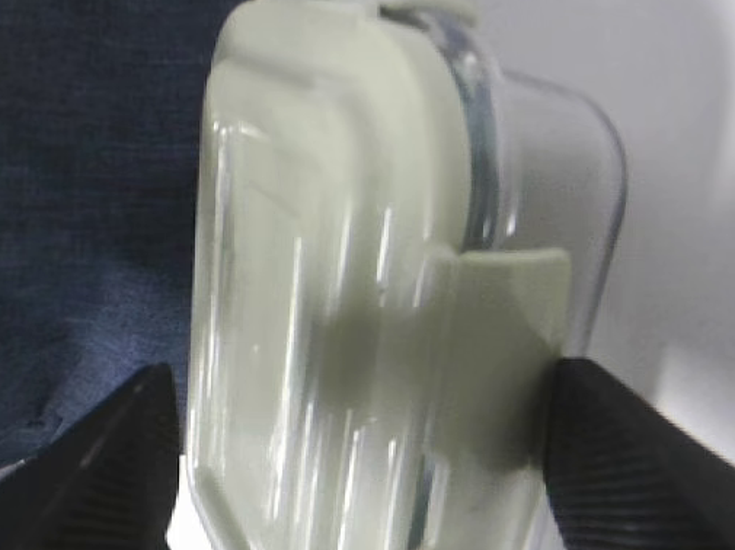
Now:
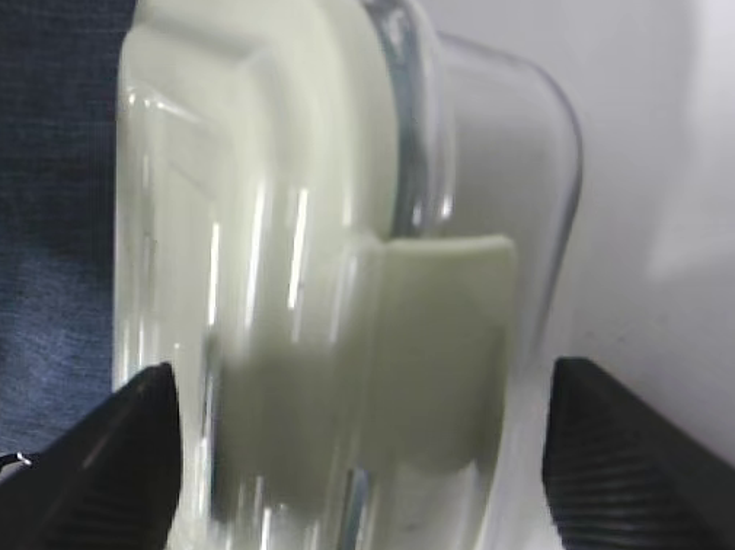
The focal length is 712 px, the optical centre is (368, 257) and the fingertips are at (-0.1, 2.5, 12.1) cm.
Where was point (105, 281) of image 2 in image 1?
[178, 291]
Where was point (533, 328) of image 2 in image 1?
[582, 332]
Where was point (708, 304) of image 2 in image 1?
out of view
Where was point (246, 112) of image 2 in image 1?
[330, 143]
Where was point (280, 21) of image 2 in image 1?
[363, 62]
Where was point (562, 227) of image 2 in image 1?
[609, 240]
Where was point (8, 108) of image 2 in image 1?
[96, 133]
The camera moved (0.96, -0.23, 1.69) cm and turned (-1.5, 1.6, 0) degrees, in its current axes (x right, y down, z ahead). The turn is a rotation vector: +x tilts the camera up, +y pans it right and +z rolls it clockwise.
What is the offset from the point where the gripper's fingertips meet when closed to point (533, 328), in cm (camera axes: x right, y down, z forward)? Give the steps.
Same point in image 1: (582, 332)
Lens distortion: small
Without the rotation = (582, 332) rotated by (1.5, -1.6, 0) degrees = (560, 313)
Parallax in x = 560 - 533 = 27 px
Pixels from centre = 560 - 368 = 192 px
Depth = (focal length · move right - pixels from centre · move ahead) / parallax = (712 · 0.96 - 192 · 1.69) / 27 = (683.52 - 324.48) / 27 = 359.04 / 27 = 13.3 cm
Right of the camera = (x - centre x) · depth / focal length = (533 - 368) · 13.3 / 712 = 3.1 cm
Down from the camera = (y - centre y) · depth / focal length = (328 - 257) · 13.3 / 712 = 1.3 cm
From the fingertips = (right, down, depth) - fingertips = (3.1, 1.3, 13.3) - (-0.1, 2.5, 12.1) = (3.2, -1.2, 1.2) cm
Between the fingers? maybe
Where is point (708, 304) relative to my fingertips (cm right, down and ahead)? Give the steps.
Same point in image 1: out of view, so can't triangulate
Depth ≈ 11.6 cm
Right of the camera = (x - centre x) · depth / focal length = (708 - 368) · 11.6 / 712 = 5.5 cm
Down from the camera = (y - centre y) · depth / focal length = (304 - 257) · 11.6 / 712 = 0.8 cm
From the fingertips = (right, down, depth) - fingertips = (5.5, 0.8, 11.6) - (-0.1, 2.5, 12.1) = (5.6, -1.7, -0.5) cm
Between the fingers? no
